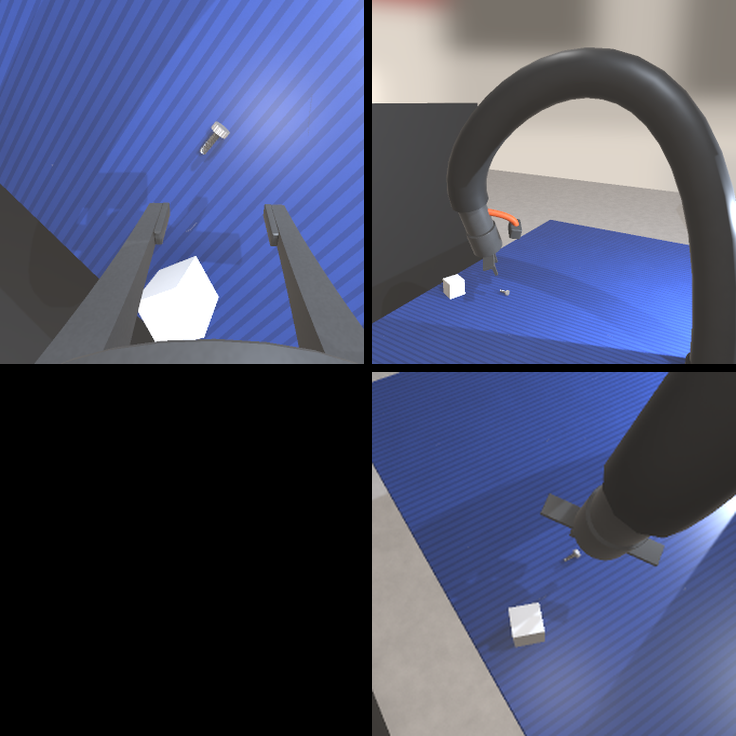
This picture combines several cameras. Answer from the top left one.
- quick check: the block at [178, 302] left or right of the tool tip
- left
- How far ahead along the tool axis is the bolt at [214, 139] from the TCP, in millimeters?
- approx. 76 millimeters
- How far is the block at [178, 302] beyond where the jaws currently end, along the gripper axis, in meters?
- approx. 0.025 meters
